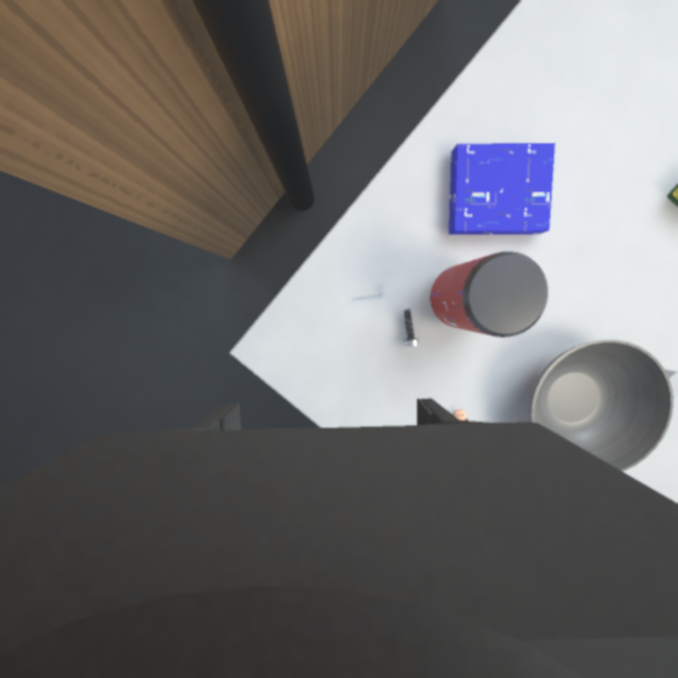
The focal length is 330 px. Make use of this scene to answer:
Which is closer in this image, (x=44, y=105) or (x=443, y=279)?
(x=443, y=279)

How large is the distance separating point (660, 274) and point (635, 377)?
0.126 m

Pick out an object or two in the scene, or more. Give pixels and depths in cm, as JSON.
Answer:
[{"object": "bowl", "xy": [605, 400], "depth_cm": 39.7}, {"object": "can", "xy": [492, 294], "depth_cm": 27.8}, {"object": "box", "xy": [500, 188], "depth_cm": 35.4}, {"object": "hex key", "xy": [371, 297], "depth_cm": 38.4}, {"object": "bolt", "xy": [409, 331], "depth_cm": 37.8}]

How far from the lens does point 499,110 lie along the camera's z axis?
0.364m

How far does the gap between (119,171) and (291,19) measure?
42.5cm

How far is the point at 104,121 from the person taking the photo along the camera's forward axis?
45.1cm

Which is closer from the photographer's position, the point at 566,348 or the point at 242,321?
the point at 566,348

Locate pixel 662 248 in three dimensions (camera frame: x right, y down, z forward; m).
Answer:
(0.377, -0.105, 0.382)

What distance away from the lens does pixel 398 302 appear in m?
0.388

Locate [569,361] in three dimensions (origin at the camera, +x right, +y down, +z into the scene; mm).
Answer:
(272, 26, 387)

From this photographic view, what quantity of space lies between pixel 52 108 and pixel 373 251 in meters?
0.415

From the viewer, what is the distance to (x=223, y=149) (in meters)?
0.714

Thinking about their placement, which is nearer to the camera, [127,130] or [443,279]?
[443,279]

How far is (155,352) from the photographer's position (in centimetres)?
125.7

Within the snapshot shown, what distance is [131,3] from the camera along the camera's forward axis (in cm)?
37.8

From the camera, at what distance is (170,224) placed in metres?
0.746

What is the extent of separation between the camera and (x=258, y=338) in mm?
393

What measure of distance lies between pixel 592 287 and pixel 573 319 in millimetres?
42
